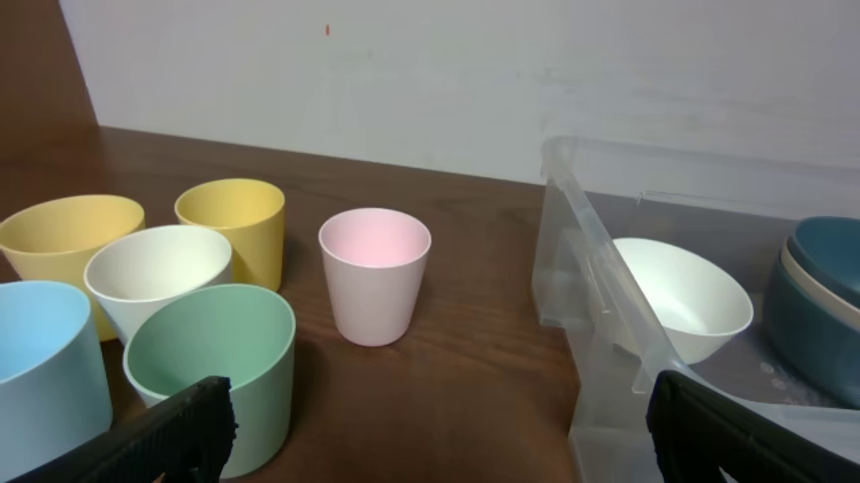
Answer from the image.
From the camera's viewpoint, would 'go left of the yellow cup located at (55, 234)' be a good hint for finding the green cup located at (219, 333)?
no
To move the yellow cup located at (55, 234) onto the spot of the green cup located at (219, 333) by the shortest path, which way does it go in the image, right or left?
right
